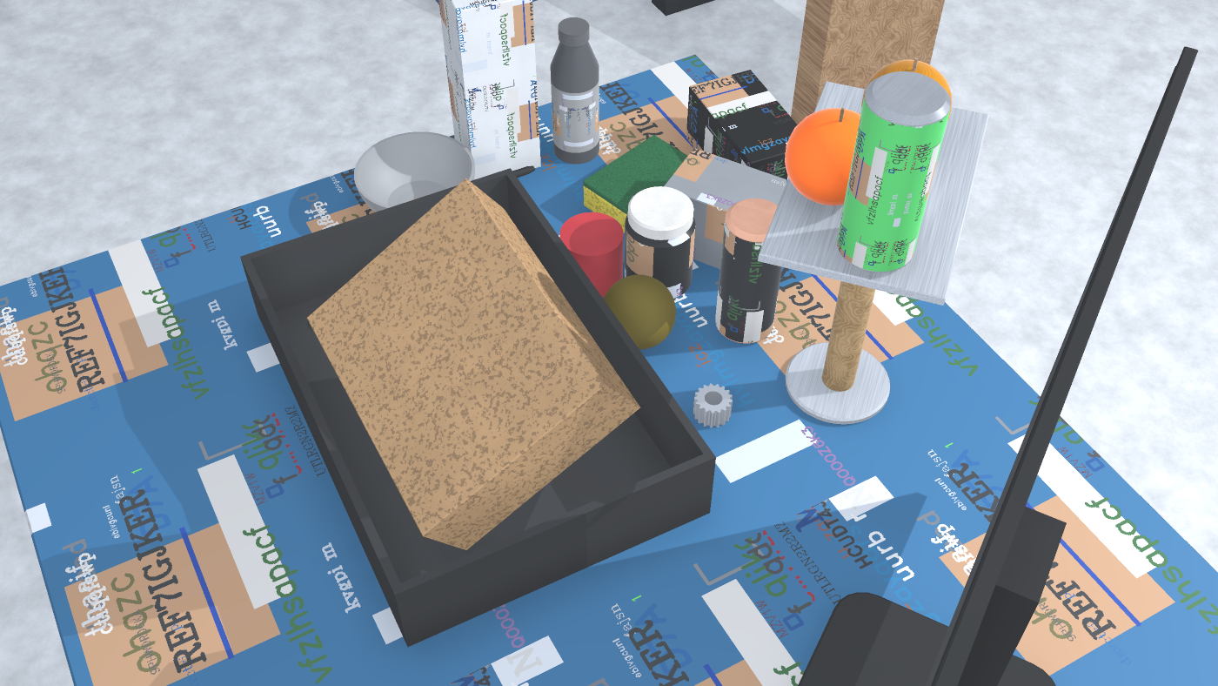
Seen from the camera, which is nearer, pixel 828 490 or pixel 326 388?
pixel 828 490

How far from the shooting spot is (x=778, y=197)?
1.148 metres

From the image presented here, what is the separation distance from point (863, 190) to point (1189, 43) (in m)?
2.460

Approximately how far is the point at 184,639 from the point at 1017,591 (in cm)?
60.8

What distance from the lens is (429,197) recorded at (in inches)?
45.20

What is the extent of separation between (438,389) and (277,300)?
28.4 cm

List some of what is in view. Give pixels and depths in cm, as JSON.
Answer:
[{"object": "gear", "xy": [712, 406], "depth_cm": 105.4}, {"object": "can", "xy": [746, 275], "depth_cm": 106.0}]

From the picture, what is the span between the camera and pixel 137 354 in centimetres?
111.9

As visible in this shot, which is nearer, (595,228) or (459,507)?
(459,507)

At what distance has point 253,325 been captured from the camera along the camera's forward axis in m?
1.143

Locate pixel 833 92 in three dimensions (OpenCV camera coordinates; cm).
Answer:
(17.9, -19.9, 99.1)

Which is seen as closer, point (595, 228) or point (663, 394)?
point (663, 394)

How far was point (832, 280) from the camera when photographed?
1182 mm

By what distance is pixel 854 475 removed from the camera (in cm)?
103.1

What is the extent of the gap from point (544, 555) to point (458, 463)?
0.321 feet

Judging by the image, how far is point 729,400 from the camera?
105.9cm

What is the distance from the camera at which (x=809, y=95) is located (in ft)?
8.386

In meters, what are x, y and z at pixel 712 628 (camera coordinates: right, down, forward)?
(0.077, 0.214, 0.938)
